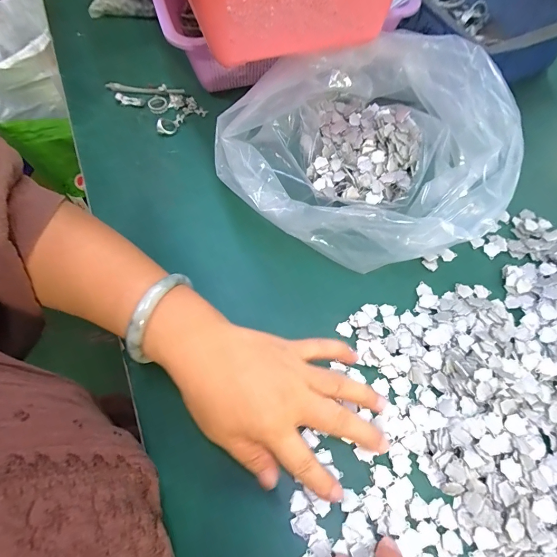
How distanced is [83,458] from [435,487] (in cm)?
23.7

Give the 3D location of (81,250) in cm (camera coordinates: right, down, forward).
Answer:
(-13.5, -1.9, 23.8)

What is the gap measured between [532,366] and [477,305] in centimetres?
6.3

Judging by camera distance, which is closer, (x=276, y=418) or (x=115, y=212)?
(x=276, y=418)

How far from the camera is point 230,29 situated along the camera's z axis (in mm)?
324

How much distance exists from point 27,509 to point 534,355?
0.352 metres

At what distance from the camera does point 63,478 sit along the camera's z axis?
0.168 meters

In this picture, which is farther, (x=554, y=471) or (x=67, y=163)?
(x=67, y=163)

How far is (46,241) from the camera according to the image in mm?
237

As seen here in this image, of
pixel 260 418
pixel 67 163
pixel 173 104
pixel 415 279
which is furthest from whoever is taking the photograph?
pixel 67 163

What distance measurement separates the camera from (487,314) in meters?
0.308

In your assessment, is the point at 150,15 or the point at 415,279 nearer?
the point at 415,279

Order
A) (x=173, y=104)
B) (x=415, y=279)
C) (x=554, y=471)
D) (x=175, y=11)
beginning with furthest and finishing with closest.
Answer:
(x=175, y=11)
(x=173, y=104)
(x=415, y=279)
(x=554, y=471)

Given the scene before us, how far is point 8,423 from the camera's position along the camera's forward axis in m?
0.165

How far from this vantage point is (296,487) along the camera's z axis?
0.832 feet

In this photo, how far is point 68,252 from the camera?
236 millimetres

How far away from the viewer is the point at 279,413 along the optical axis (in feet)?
0.750

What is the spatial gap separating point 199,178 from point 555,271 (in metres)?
0.369

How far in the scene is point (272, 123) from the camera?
1.164 feet

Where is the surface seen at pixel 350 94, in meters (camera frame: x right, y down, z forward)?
(0.082, -0.209, 0.395)

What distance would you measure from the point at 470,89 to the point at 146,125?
353 millimetres

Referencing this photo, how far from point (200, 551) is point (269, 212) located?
25.0 cm

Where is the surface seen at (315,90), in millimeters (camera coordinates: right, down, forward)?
(39, -198, 367)
